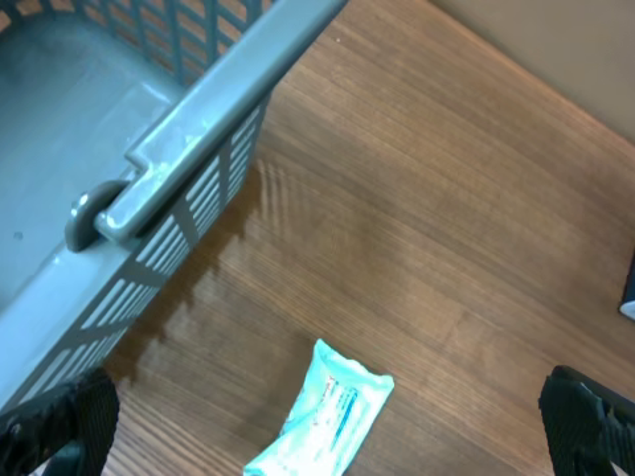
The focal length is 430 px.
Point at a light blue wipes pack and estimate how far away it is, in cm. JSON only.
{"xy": [340, 401], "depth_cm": 35.7}
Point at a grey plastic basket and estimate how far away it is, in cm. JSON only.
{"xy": [56, 111], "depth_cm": 35.8}
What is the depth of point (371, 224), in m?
0.419
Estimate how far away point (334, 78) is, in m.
0.445
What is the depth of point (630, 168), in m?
0.490
